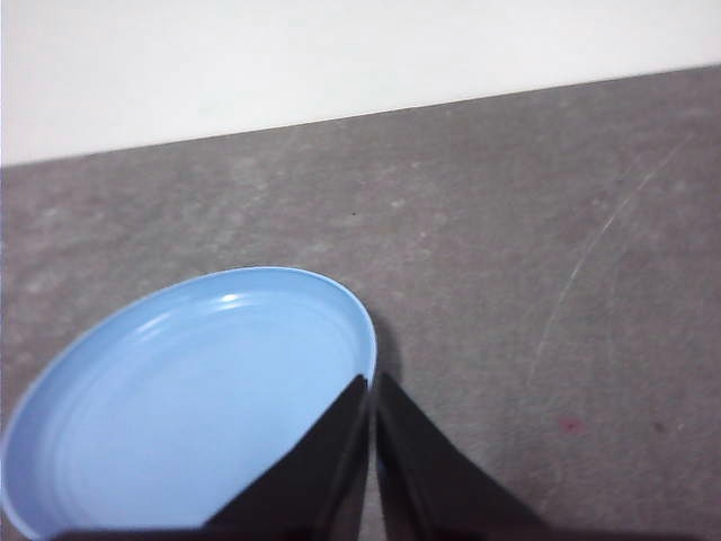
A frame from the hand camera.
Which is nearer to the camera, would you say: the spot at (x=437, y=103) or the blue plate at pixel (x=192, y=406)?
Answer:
the blue plate at pixel (x=192, y=406)
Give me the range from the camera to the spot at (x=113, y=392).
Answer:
11.9 inches
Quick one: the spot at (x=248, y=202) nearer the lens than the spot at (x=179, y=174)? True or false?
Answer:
true
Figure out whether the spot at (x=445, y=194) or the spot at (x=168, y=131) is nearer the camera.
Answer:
the spot at (x=445, y=194)
